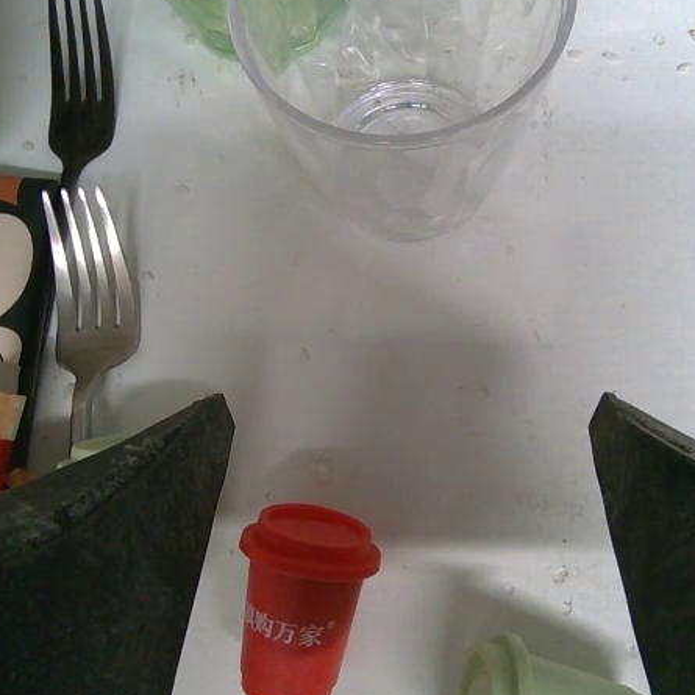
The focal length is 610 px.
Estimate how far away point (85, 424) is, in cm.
18.6
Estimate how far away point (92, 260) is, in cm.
19.7
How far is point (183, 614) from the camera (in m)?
0.114
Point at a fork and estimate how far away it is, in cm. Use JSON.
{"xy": [96, 295], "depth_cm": 19.5}
